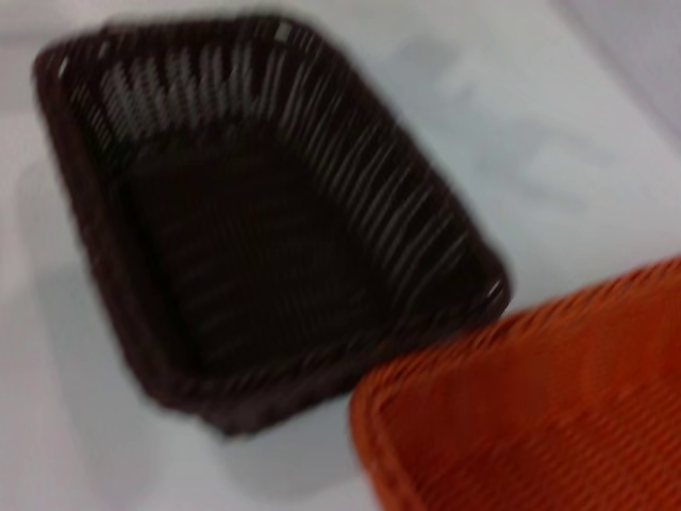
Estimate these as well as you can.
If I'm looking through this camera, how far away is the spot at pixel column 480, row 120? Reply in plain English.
It's 60.3 cm away.
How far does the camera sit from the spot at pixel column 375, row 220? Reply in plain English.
Around 46.5 cm.
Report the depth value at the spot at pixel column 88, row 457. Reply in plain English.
About 36.0 cm.
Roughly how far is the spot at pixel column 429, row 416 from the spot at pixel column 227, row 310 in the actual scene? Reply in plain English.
About 15.5 cm, straight-line.
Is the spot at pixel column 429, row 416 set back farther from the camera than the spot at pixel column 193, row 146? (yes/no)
no
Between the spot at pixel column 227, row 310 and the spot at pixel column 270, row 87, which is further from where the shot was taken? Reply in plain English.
The spot at pixel column 270, row 87.
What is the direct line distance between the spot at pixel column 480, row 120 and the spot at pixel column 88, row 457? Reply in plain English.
roughly 43.2 cm
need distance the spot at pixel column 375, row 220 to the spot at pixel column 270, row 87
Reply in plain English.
Looks like 15.0 cm.
